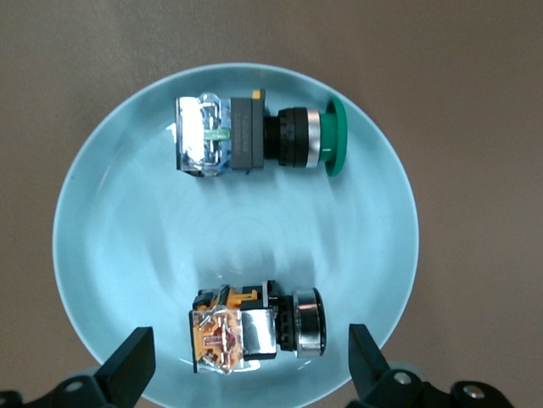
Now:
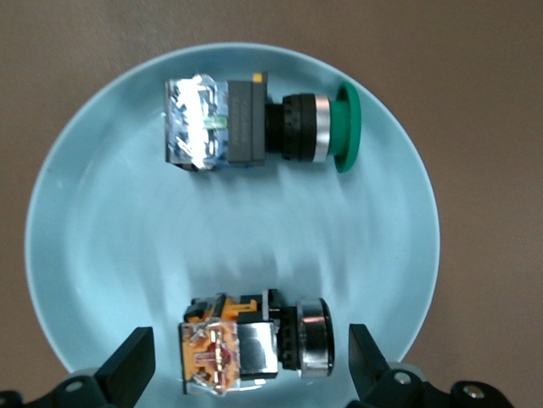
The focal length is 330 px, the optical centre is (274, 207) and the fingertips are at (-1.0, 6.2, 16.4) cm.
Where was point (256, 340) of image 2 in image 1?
[257, 325]
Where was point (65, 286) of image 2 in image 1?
[86, 279]
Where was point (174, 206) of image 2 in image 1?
[182, 207]
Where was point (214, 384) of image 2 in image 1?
[220, 364]
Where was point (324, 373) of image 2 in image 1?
[317, 353]
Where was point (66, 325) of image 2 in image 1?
[87, 314]
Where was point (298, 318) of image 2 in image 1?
[294, 305]
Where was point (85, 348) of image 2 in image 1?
[103, 334]
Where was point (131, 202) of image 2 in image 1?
[144, 204]
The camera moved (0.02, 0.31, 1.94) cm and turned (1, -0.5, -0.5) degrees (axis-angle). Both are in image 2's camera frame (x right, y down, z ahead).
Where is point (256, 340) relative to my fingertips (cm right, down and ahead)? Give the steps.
In image 1: (257, 325)
Lens distortion: small
Corrected for the turn = (257, 325) rotated by (-1, 0.5, 0.5) degrees = (259, 331)
Shift in y = 331 - 340 = -9 px, too small to triangulate
Depth ≈ 14.4 cm
Right of the camera = (x - centre x) · depth / focal length = (256 - 274) · 14.4 / 330 = -0.8 cm
Down from the camera = (y - centre y) · depth / focal length = (340 - 207) · 14.4 / 330 = 5.8 cm
Offset = (right, down, depth) - fingertips = (-0.8, 5.8, 14.4) - (-1.0, 6.2, 16.4) = (0.2, -0.4, -2.0) cm
Would closing now pinch that exact spot? yes
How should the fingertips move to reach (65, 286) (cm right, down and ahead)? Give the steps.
In image 1: (86, 279)
Lens distortion: small
Corrected for the turn = (86, 279) rotated by (-1, 0.5, 0.5) degrees = (88, 283)
Shift in x = 88 - 65 = 23 px
Pixels from centre = 88 - 274 = -186 px
Depth = (focal length · move right - pixels from centre · move ahead) / shift = (330 · 0.02 - (-186) · 1.94) / 23 = (6.6 - (-360.84)) / 23 = 367.44 / 23 = 16.0 cm
Right of the camera = (x - centre x) · depth / focal length = (65 - 274) · 16.0 / 330 = -10.1 cm
Down from the camera = (y - centre y) · depth / focal length = (286 - 207) · 16.0 / 330 = 3.8 cm
Offset = (right, down, depth) - fingertips = (-10.1, 3.8, 16.0) - (-1.0, 6.2, 16.4) = (-9.1, -2.4, -0.4) cm
Would closing now pinch that exact spot? no
